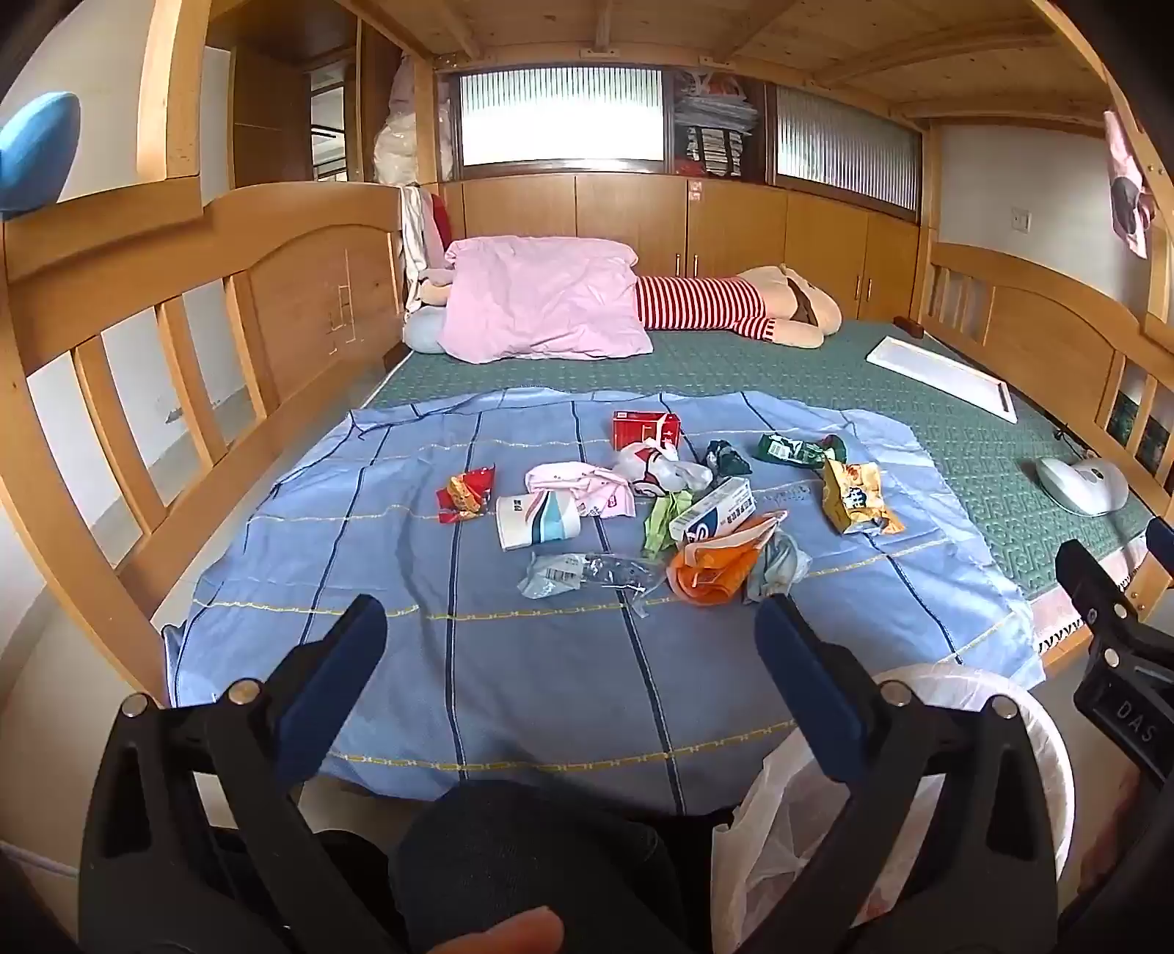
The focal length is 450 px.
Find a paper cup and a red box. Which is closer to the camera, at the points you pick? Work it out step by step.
Paper cup: pixel (536, 521), depth ≈ 47.1 cm
Red box: pixel (646, 429), depth ≈ 63.1 cm
Depths: 47.1 < 63.1
Closer: paper cup
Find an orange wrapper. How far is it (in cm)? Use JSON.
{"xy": [715, 566], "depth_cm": 38.7}
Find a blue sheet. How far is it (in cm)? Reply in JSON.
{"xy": [513, 661], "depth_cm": 36.8}
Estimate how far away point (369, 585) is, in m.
0.439
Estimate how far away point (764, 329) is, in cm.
115.0
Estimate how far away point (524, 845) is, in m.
0.163
